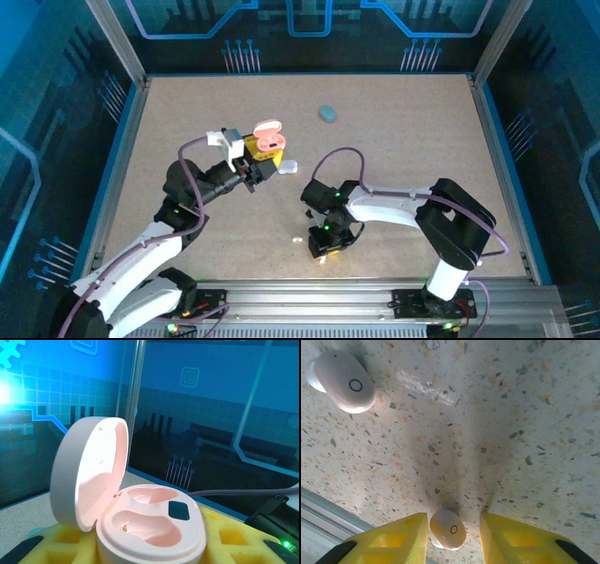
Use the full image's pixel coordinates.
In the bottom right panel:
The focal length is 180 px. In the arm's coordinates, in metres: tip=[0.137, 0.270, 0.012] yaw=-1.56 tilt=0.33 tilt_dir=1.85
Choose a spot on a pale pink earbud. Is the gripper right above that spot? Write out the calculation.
Pale pink earbud: at (448, 529)
Going straight down, the gripper lands at: (454, 521)
Error right in the picture ≈ -0.001 m
Error up in the picture ≈ 0.003 m
Picture right, in the arm's axes = (cos(yaw), sin(yaw)) = (cos(-1.56), sin(-1.56)) = (0.011, -1.000)
Picture up, in the arm's axes = (-sin(yaw), cos(yaw)) = (1.000, 0.011)
Move = error right × picture right + error up × picture up = -0.001 × (0.011, -1.000) + 0.003 × (1.000, 0.011) = (0.003, 0.001) m
Goal = tip + move = (0.137, 0.270) + (0.003, 0.001) = (0.140, 0.271) m
Length of the move = √(0.003² + 0.001²) = 0.003 m
Lined up (within 0.02 m)? 0.003 < 0.02, so yes
